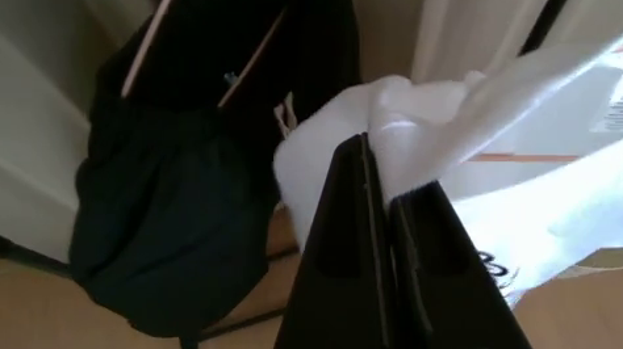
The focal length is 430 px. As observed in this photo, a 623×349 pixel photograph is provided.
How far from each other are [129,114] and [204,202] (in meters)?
0.110

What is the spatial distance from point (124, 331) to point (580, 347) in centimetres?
129.9

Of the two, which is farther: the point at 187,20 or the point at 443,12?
the point at 443,12

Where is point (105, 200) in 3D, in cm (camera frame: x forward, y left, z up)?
(33.6, 15.5, -1.9)

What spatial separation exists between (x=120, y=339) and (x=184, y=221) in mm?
1097

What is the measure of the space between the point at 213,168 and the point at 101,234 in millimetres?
101

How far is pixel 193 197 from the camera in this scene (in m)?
0.377

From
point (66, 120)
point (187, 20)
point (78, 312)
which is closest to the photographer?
point (187, 20)

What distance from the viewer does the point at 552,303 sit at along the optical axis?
1.207 metres

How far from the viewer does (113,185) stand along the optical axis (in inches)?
13.07

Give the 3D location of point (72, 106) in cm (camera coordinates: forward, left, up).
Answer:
(70.0, 37.4, 10.7)

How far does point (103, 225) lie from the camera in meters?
0.347

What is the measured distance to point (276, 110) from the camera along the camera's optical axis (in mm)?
427

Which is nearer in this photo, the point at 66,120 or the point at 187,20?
the point at 187,20

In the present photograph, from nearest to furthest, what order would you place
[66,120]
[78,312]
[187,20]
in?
[187,20] → [66,120] → [78,312]

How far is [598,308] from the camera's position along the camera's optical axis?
3.879ft

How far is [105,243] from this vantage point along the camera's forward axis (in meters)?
0.357

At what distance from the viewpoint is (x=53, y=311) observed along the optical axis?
4.387ft

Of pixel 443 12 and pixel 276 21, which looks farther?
pixel 443 12

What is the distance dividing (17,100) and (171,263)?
16.77 inches

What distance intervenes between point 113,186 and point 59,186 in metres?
0.661

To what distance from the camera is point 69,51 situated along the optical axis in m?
0.624

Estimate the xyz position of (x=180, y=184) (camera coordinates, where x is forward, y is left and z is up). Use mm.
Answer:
(359, 106, -8)
